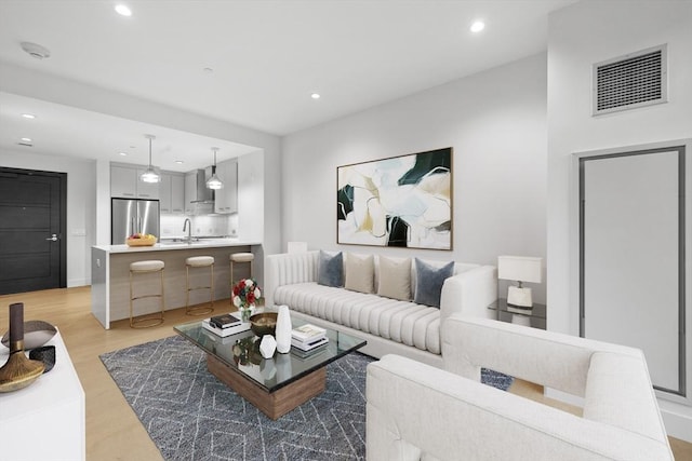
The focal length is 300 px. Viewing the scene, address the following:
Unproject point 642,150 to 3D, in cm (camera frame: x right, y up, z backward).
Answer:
(185, 50, -188)

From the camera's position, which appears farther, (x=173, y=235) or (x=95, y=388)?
(x=173, y=235)

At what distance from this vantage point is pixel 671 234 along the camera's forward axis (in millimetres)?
1802

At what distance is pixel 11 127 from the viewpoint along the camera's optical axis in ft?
13.3

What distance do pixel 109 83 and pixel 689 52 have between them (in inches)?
189

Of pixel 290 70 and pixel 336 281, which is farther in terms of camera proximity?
pixel 336 281

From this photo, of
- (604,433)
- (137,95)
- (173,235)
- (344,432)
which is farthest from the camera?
(173,235)

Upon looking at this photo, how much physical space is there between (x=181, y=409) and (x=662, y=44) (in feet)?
12.5

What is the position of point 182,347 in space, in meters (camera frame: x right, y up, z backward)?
(-1.67, -1.19, -3.07)

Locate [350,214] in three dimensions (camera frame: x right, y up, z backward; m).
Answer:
(0.07, 0.22, -4.13)

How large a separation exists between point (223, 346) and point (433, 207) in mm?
2431

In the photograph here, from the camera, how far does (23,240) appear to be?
214 inches

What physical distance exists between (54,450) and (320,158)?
414cm

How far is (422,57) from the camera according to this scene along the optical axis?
278cm

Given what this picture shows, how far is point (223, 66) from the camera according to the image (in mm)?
2908

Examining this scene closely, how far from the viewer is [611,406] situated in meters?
0.79

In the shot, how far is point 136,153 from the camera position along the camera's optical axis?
5.44 m

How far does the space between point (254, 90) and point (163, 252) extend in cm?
267

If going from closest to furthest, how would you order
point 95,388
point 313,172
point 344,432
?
point 344,432, point 95,388, point 313,172

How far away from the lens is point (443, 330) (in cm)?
147

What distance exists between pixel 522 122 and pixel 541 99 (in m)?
0.22

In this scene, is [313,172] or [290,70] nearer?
[290,70]

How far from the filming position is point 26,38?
8.00ft
